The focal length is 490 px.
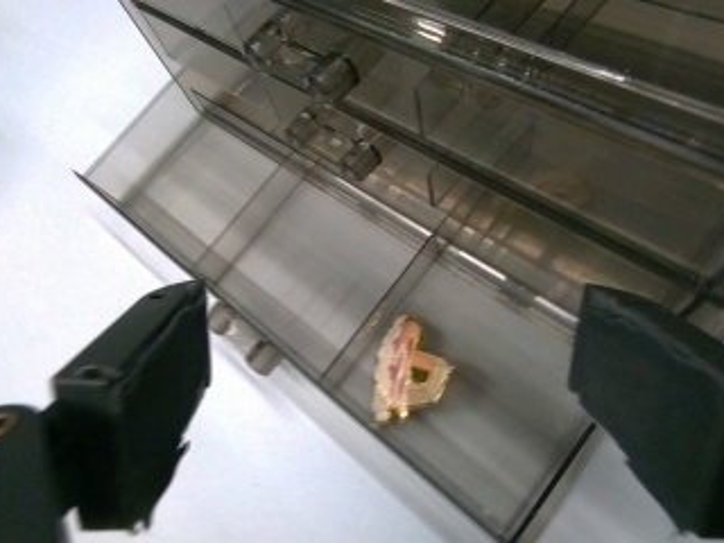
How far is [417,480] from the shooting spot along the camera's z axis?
16.0cm

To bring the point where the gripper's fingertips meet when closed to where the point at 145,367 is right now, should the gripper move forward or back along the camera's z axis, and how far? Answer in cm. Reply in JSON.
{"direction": "back", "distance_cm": 4.4}

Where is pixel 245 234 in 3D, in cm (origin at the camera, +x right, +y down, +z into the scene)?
(-5.1, -1.6, 21.5)

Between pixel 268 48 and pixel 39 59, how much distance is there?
27.2cm

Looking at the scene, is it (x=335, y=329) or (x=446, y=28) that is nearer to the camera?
(x=446, y=28)

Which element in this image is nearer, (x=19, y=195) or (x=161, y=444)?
(x=161, y=444)

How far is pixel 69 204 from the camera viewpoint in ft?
0.823

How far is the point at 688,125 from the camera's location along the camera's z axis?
0.258 ft

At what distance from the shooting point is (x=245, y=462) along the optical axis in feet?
0.576

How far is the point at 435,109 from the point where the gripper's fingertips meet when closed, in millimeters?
46

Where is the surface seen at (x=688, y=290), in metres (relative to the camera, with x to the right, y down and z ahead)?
(0.068, 0.004, 0.105)

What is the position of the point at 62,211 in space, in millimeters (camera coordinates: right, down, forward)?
(-157, -31, 250)

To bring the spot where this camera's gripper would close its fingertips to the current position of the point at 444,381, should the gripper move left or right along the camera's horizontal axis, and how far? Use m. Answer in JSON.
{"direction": "right", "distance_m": 0.022}

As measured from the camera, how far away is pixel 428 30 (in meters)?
0.100

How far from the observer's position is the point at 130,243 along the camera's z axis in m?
0.230

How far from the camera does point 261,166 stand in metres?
0.229

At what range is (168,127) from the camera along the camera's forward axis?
0.237 meters

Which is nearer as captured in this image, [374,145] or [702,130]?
[702,130]

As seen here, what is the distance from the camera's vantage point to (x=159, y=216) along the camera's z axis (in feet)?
0.761

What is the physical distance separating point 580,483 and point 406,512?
0.176ft

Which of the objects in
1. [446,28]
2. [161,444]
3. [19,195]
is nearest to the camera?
[161,444]

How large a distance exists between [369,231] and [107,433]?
0.148 metres

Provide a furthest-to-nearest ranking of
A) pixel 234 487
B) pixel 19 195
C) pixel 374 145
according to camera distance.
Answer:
pixel 19 195, pixel 234 487, pixel 374 145

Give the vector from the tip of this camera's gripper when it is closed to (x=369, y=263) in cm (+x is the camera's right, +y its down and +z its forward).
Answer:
(-0.1, -1.0, 8.4)

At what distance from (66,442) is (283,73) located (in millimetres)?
107

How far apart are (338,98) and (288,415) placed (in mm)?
113

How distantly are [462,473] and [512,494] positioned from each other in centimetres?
1.6
